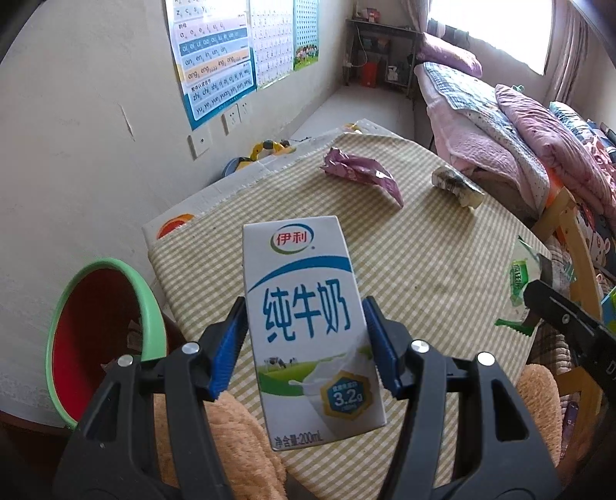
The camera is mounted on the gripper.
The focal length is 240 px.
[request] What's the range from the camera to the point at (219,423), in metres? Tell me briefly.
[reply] Roughly 0.131m from the viewpoint.
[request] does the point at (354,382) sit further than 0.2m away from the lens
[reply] Nope
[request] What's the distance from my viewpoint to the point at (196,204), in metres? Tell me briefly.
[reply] Maybe 0.340m.
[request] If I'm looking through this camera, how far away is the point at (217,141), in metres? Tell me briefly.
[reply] 0.744m or so.
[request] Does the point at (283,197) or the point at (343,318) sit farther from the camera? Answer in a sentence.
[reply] The point at (283,197) is deeper.
